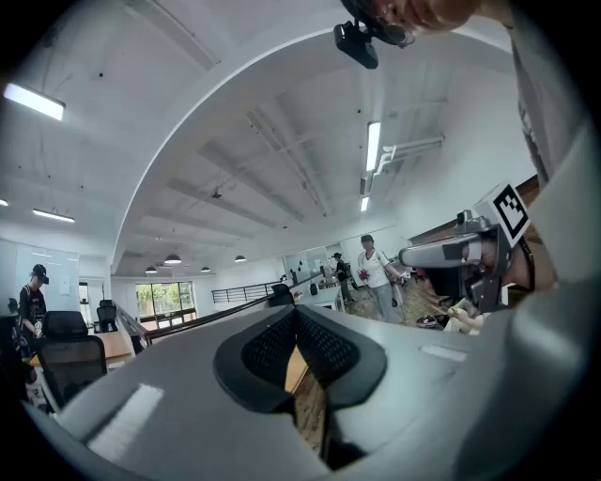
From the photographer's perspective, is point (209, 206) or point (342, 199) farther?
point (342, 199)

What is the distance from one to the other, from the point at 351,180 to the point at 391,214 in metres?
2.833

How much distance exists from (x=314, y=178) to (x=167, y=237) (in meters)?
5.777

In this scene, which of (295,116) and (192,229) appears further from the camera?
(192,229)

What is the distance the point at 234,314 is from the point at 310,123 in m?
2.972

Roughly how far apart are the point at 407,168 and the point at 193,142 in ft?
15.588

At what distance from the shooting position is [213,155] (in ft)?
7.344

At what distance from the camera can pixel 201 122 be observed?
58.7cm

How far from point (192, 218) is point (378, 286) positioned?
562.6 centimetres

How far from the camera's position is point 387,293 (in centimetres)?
165.2

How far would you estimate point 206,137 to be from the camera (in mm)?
700

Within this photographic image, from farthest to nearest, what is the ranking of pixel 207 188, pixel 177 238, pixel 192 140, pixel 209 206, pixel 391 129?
pixel 177 238, pixel 209 206, pixel 207 188, pixel 391 129, pixel 192 140

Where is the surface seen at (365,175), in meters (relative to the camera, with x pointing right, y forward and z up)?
(1.468, 2.714, 1.334)

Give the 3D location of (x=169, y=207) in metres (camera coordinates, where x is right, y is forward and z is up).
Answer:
(-3.823, 3.336, 0.907)

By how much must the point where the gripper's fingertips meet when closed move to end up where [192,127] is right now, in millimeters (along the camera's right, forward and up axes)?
(-623, 481, 705)

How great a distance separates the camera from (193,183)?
291.4 centimetres

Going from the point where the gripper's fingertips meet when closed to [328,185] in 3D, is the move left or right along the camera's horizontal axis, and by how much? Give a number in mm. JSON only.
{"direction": "right", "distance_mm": 931}

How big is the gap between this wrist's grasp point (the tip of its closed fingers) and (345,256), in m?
6.052

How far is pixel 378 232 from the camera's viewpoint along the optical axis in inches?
216.21

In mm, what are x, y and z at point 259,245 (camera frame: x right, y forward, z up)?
(-1863, 6867, -412)

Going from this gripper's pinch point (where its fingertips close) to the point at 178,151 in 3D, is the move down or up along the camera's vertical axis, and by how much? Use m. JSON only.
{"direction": "up", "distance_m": 0.637}

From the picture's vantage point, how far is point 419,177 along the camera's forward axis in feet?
10.134

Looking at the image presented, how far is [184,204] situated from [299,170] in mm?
3443

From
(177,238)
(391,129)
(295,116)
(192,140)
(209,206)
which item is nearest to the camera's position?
(192,140)

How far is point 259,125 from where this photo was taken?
1.783 metres

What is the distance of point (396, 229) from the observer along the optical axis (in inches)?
206.27

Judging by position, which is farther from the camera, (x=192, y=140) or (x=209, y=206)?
(x=209, y=206)
